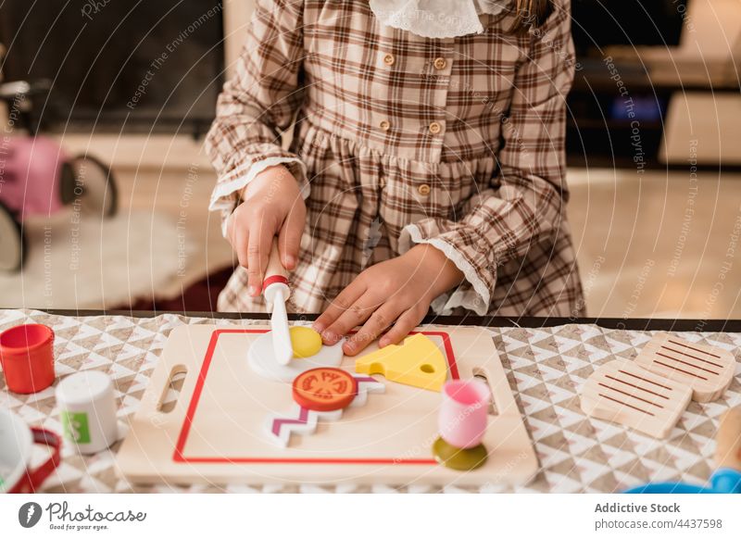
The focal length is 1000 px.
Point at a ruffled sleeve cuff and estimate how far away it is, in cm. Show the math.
Location: (247, 175)
Opposite edges: (208, 204), (301, 160)
Size in pixels = sqrt((301 - 208)^2 + (204 - 160)^2) = 103 px
Physical size: about 9.0 cm
Depth = focal length * physical size / size in pixels = 1000 * 9.0 / 103 = 87.4 cm
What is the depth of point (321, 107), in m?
0.913
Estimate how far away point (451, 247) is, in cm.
82.6
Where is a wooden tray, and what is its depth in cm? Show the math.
Location: (325, 455)
Opposite edges: (132, 421), (521, 425)
Size in pixels = sqrt((521 - 132)^2 + (425 - 421)^2) = 389 px
Physical size: about 26.5 cm
Depth = focal length * physical size / size in pixels = 1000 * 26.5 / 389 = 68.1 cm
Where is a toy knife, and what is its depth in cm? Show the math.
Location: (278, 306)
Opposite edges: (273, 240), (283, 364)
Size in pixels = sqrt((283 - 273)^2 + (364 - 240)^2) = 124 px
Physical size: about 9.4 cm
Depth = focal length * physical size / size in pixels = 1000 * 9.4 / 124 = 75.8 cm
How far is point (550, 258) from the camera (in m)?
0.937
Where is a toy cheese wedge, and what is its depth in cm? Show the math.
Location: (408, 363)
Opposite edges: (357, 360), (446, 368)
Size in pixels = sqrt((446 - 357)^2 + (368 - 360)^2) = 89 px
Physical size: about 6.6 cm
Depth = focal length * physical size / size in pixels = 1000 * 6.6 / 89 = 74.2 cm
